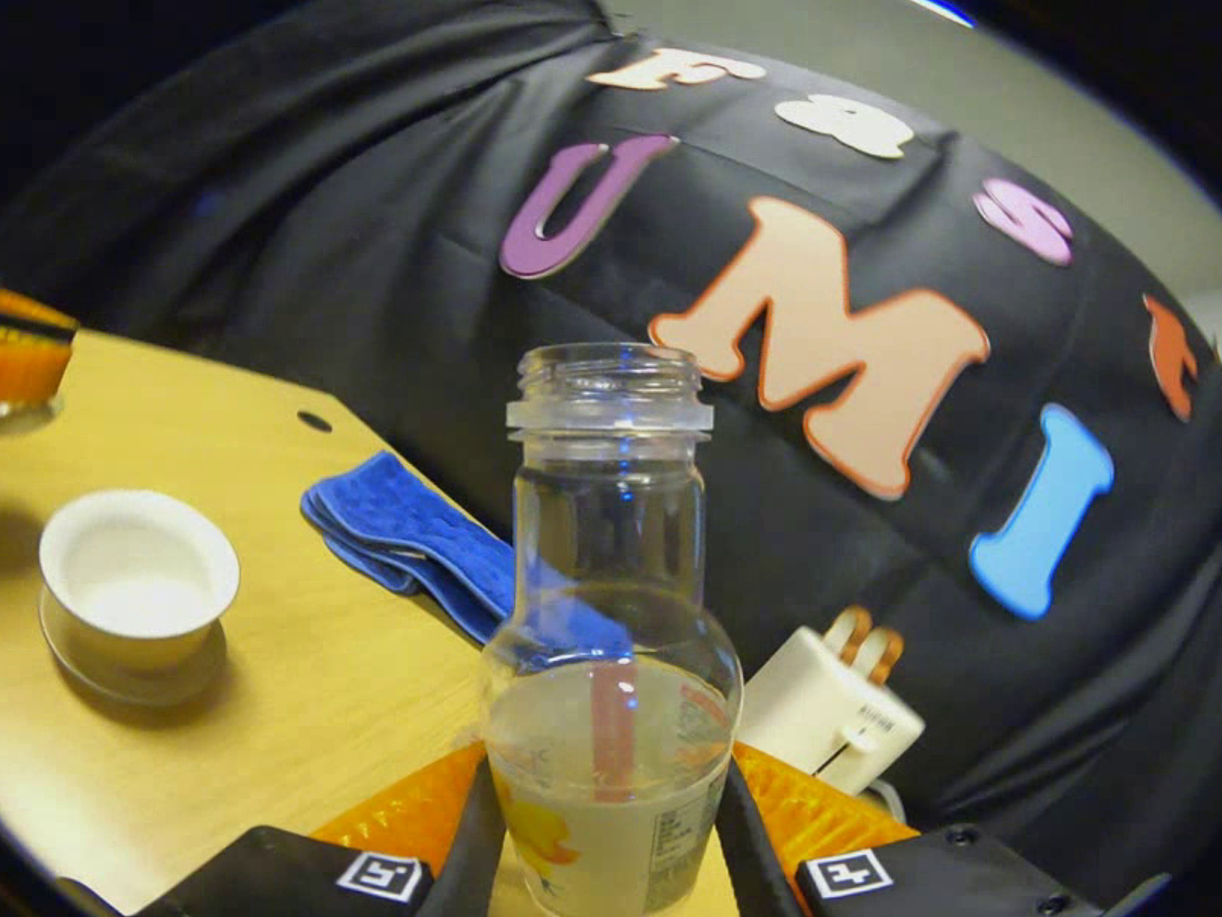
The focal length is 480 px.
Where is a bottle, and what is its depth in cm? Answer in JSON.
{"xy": [610, 673], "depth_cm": 9.0}
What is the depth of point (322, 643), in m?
0.252
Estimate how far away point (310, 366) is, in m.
0.643
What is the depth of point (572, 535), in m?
0.089
